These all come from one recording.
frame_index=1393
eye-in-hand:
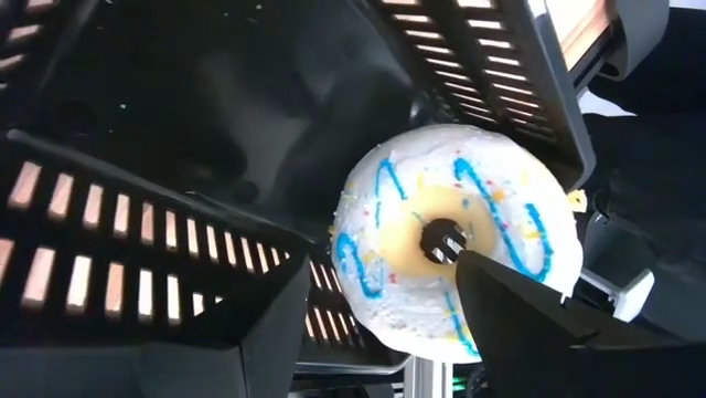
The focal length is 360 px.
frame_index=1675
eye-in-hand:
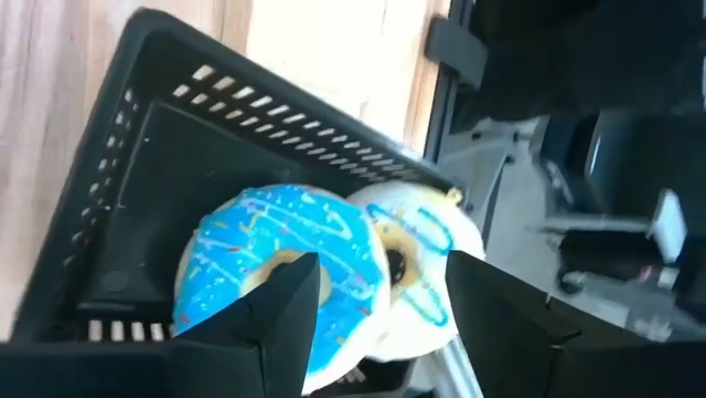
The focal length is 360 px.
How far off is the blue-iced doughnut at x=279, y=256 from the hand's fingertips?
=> About 4.8 centimetres.
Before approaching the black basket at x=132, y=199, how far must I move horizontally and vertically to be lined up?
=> Left: 9.9 centimetres, up: 0.8 centimetres.
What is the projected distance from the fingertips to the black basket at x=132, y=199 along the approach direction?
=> About 3.7 centimetres.
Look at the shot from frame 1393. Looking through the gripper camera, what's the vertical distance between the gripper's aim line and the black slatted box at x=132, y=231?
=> Up: 1.4 centimetres.
